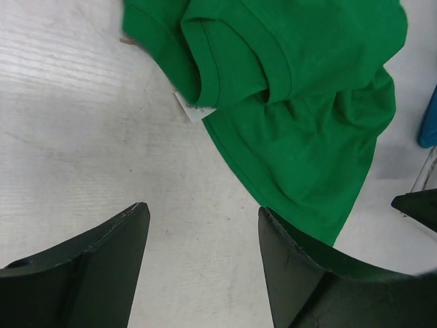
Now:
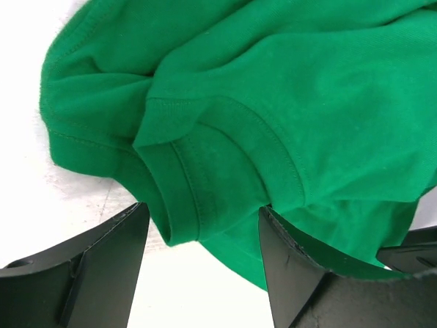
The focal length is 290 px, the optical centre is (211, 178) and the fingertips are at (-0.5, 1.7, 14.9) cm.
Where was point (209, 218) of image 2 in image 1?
[226, 92]
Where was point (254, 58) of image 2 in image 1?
out of view
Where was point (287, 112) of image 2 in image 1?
[278, 19]
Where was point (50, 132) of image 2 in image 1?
[127, 4]
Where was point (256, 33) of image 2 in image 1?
out of view
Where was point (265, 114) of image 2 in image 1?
[264, 21]
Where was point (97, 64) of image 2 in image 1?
out of view
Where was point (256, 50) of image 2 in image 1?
out of view
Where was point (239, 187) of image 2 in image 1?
[247, 72]
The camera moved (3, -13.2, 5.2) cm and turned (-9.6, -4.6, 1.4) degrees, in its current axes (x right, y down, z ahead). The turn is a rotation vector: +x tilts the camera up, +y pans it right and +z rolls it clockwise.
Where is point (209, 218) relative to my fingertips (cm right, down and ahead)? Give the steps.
In image 1: (226, 92)
Lens distortion: small
Without the rotation = (226, 92) rotated by (9.6, 4.6, -1.4) degrees = (248, 34)
Parallax in y = 34 - 218 = -184 px
Pixels from centre = 34 - 178 = -144 px
Depth = (focal length * move down - pixels from centre * move ahead) / parallax = (290 * (-13.2) - (-144) * 5.2) / (-184) = (-3828 - (-748.8)) / (-184) = -3079.2 / (-184) = 16.7 cm
Right of the camera = (x - centre x) * depth / focal length = (209 - 211) * 16.7 / 290 = -0.1 cm
Down from the camera = (y - centre y) * depth / focal length = (218 - 178) * 16.7 / 290 = 2.3 cm
From the fingertips = (right, down, depth) - fingertips = (-0.1, 2.3, 16.7) - (-0.5, 1.7, 14.9) = (0.4, 0.6, 1.8) cm
Between the fingers? maybe
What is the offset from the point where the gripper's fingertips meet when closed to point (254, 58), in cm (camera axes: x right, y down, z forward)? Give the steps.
In image 1: out of view, so can't triangulate
Depth ~ 14.2 cm
Right of the camera = (x - centre x) * depth / focal length = (254 - 211) * 14.2 / 290 = 2.1 cm
Down from the camera = (y - centre y) * depth / focal length = (58 - 178) * 14.2 / 290 = -5.9 cm
From the fingertips = (right, down, depth) - fingertips = (2.1, -5.9, 14.2) - (-0.5, 1.7, 14.9) = (2.6, -7.6, -0.7) cm
Between the fingers? no
